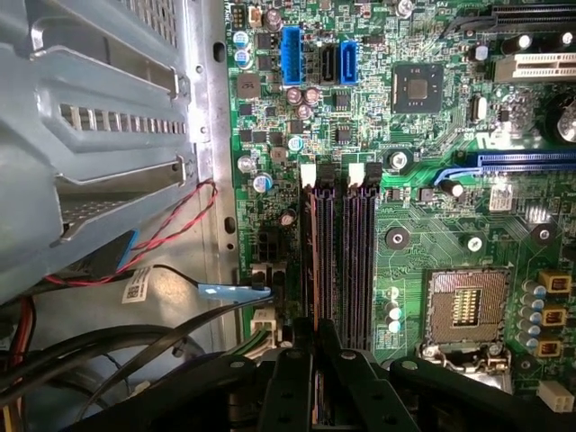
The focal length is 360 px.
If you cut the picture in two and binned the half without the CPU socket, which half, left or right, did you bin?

left

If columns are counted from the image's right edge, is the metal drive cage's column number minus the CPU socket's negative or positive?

positive

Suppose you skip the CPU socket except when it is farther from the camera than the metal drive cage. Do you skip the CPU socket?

no

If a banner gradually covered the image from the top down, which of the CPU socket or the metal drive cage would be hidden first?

the metal drive cage

